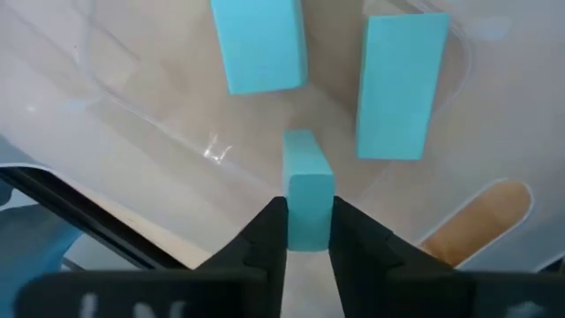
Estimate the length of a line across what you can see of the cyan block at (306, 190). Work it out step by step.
Real size ≈ 1.6 cm
Endpoints: (286, 190), (334, 190)
Size in the image = 334 - 286 = 48 px
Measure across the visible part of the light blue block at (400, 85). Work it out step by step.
Real size ≈ 2.8 cm
Endpoints: (361, 82), (435, 89)
Size in the image = √((435 - 361)² + (89 - 82)²) = 74 px
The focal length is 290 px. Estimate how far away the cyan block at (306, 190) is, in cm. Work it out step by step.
Distance from the camera = focal length × real size / size in the image = 290 × 1.6 / 48 = 9.7 cm
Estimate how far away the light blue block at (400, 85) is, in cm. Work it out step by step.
Distance from the camera = focal length × real size / size in the image = 290 × 2.8 / 74 = 11.0 cm
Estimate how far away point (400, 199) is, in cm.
15.9
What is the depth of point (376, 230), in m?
0.07
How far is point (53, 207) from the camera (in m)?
0.20
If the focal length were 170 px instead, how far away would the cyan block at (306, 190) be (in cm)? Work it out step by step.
Distance from the camera = focal length × real size / size in the image = 170 × 1.6 / 48 = 5.7 cm
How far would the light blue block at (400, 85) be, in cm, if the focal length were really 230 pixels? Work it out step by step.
Distance from the camera = focal length × real size / size in the image = 230 × 2.8 / 74 = 8.7 cm
